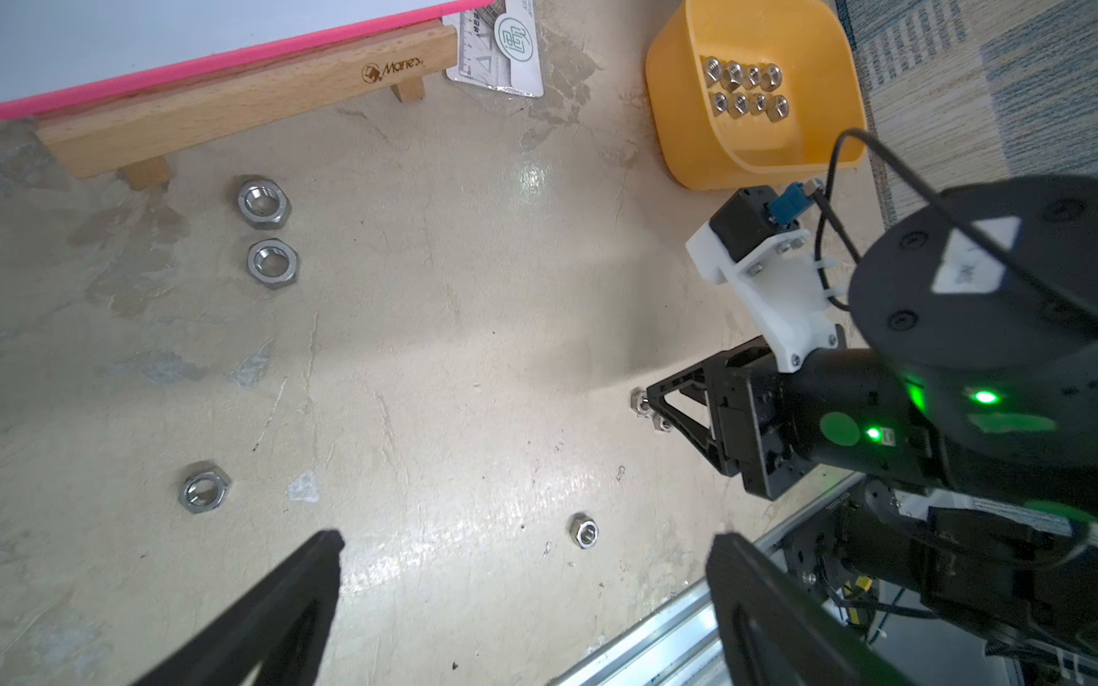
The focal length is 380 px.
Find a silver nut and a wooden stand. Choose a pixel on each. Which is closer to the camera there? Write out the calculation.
Silver nut: at (261, 198), depth ≈ 22.3 cm
Wooden stand: at (123, 132), depth ≈ 15.7 cm
Depths: 15.7 < 22.3
Closer to the camera: wooden stand
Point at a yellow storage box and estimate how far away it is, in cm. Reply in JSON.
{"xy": [722, 151], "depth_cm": 30.0}
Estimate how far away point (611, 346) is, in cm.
31.6
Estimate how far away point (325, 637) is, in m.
0.089
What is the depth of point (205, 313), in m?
0.208
